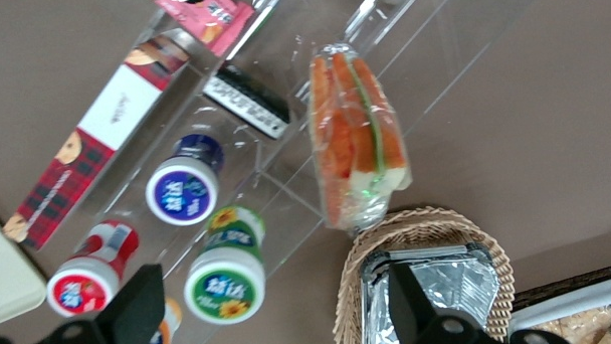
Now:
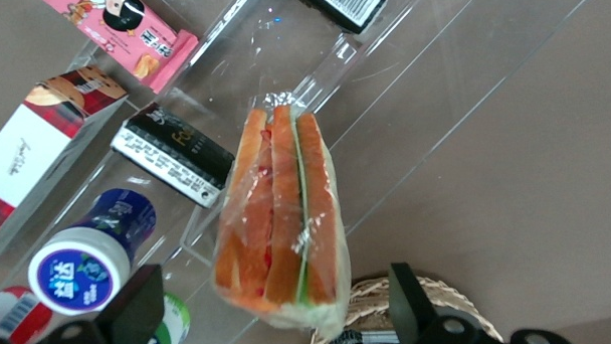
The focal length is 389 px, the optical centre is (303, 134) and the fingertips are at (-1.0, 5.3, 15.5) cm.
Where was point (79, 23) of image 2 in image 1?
out of view
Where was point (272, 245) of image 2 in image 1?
[353, 140]
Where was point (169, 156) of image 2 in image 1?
[248, 98]
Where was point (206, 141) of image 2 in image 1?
[269, 89]
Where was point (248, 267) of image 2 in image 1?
[340, 153]
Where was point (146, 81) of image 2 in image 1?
[209, 46]
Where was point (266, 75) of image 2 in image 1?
[305, 38]
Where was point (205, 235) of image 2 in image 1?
[274, 162]
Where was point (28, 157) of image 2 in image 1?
[128, 108]
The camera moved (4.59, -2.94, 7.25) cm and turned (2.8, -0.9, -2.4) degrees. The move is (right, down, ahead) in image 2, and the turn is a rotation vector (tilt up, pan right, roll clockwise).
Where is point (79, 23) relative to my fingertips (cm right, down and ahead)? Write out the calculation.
Match in image 1: out of view, so can't triangulate
Estimated depth ≈ 29.3 cm
Right of the camera ≈ -17.1 cm
Down from the camera ≈ -8.5 cm
From the fingertips = (right, down, depth) − fingertips = (-17.1, -8.5, 29.3) − (-1.0, 5.3, 15.5) = (-16.1, -13.8, 13.8) cm
Between the fingers? no
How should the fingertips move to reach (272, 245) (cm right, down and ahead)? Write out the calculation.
Match in image 1: (353, 140)
Lens distortion: small
With the camera's turn undone = (353, 140) rotated by (-2.8, 0.9, 2.4) degrees = (359, 161)
Parallax in x = 359 − 272 = 87 px
Pixels from centre = 359 − 303 = 56 px
Depth = (focal length × move right − pixels from centre × move ahead) ÷ parallax = (389 × 4.59 − 56 × 7.25) ÷ 87 = (1785.51 − 406) ÷ 87 = 1379.51 ÷ 87 = 15.9 cm
Right of the camera = (x − centre x) × depth ÷ focal length = (272 − 303) × 15.9 ÷ 389 = -1.3 cm
Down from the camera = (y − centre y) × depth ÷ focal length = (245 − 134) × 15.9 ÷ 389 = 4.5 cm
From the fingertips = (right, down, depth) − fingertips = (-1.3, 4.5, 15.9) − (-1.0, 5.3, 15.5) = (-0.3, -0.8, 0.4) cm
Between the fingers? maybe
